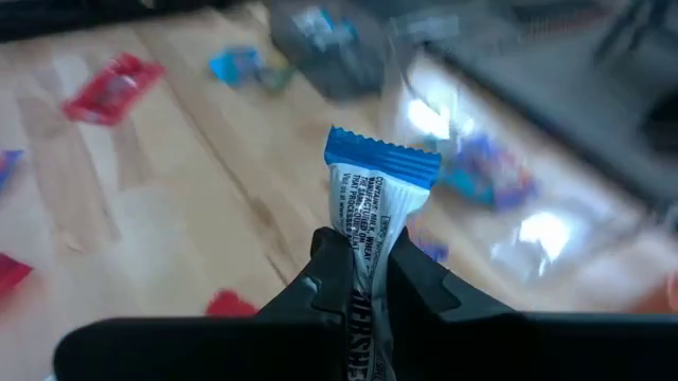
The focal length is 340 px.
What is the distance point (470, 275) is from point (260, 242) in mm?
177

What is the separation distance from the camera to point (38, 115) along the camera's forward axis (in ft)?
1.106

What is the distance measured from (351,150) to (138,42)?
0.455 metres

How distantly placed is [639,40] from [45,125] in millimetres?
3756

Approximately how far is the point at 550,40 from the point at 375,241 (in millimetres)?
3134

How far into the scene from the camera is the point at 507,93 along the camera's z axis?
445 mm

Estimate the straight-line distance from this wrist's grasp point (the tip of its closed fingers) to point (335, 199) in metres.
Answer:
0.021

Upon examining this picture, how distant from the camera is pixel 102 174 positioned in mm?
304

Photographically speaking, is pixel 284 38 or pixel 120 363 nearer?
pixel 120 363

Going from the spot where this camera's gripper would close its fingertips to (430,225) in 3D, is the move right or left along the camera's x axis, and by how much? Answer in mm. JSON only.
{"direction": "right", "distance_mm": 74}

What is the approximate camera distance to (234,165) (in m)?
0.330

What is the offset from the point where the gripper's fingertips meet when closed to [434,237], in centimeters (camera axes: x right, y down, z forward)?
(7.6, 2.7, 19.8)

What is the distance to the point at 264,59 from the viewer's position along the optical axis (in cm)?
43.4

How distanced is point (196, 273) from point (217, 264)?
0.016m

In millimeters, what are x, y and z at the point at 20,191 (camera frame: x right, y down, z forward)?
(-262, 3, 282)

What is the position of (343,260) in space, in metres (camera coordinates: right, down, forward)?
(0.001, 0.017, 0.080)

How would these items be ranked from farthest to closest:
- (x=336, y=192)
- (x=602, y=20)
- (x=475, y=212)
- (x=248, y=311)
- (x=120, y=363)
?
(x=602, y=20) → (x=475, y=212) → (x=248, y=311) → (x=336, y=192) → (x=120, y=363)

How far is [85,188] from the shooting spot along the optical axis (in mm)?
292

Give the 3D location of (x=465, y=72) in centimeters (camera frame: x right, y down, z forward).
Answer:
(17.8, -16.0, 47.9)

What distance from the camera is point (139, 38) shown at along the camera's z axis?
1.452 ft

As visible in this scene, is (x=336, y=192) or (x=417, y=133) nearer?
(x=336, y=192)

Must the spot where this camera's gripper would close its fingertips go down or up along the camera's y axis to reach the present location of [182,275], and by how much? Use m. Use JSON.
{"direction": "down", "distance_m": 0.048}

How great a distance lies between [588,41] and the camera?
2.635 metres

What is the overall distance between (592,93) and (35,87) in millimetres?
2681

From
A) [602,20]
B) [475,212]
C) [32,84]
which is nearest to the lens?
[475,212]

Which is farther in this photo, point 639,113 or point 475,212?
point 639,113

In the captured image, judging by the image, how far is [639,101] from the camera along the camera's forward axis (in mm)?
2166
